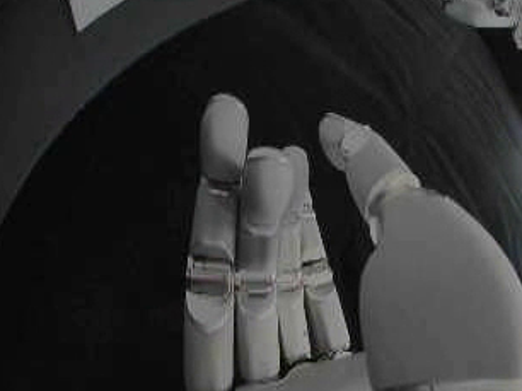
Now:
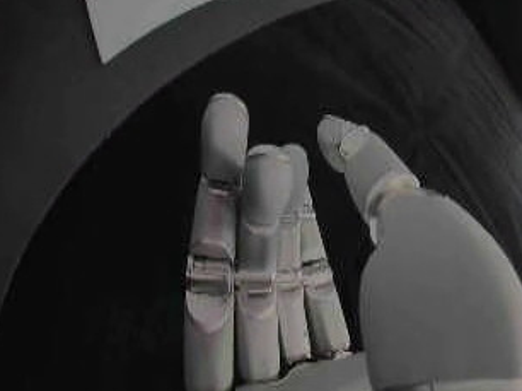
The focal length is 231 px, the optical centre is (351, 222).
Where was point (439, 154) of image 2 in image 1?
[430, 147]
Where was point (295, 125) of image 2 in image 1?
[285, 108]
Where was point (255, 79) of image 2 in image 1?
[245, 59]
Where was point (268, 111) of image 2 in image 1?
[258, 93]
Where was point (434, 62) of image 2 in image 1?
[429, 55]
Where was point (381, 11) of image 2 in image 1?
out of view
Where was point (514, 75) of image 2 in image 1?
[510, 76]
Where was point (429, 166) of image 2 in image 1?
[419, 158]
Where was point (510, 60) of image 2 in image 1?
[507, 60]
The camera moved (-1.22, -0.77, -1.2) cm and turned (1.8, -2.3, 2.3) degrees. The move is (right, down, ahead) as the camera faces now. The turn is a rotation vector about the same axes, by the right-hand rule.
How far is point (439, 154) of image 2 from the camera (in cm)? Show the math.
Same point in image 1: (430, 147)
Lens distortion: too large to triangulate
Estimated depth ≈ 100.7 cm
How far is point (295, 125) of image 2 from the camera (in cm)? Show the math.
Same point in image 1: (285, 108)
Lens distortion: too large to triangulate
Estimated depth ≈ 67.7 cm
